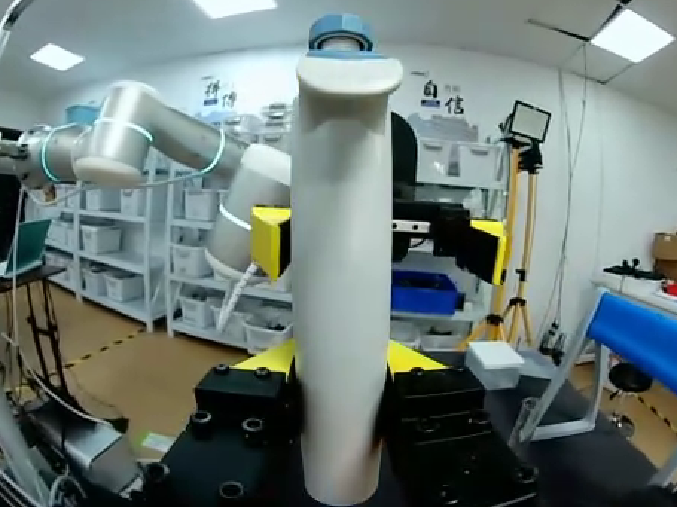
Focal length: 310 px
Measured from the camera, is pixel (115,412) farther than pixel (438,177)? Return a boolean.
false
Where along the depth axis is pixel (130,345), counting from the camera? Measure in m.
1.94 m
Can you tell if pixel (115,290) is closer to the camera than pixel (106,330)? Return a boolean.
false
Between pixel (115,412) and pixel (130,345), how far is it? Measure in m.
0.87 m
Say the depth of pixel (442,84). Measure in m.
2.22 m
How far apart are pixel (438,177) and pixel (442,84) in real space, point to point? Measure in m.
1.04 m
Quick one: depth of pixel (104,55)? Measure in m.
2.16 m
